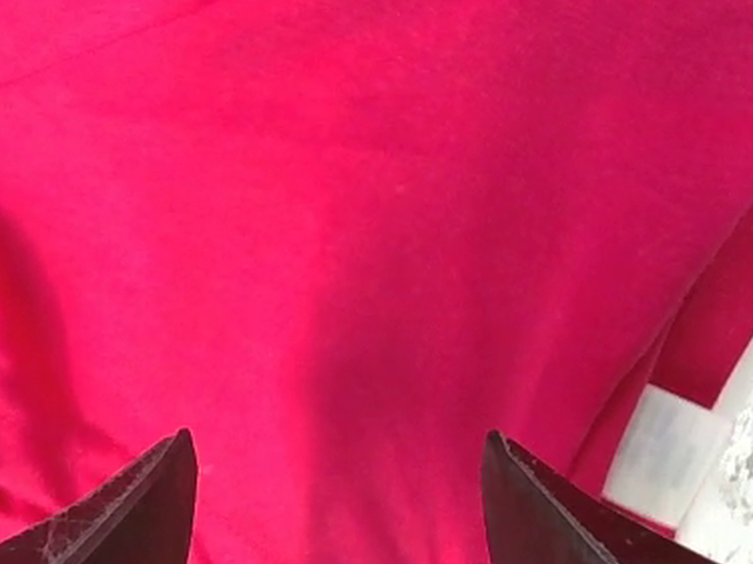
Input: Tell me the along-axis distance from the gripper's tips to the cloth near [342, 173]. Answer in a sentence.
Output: Measured along the approach axis, the fingertips are short of the cloth by 2.1 in.
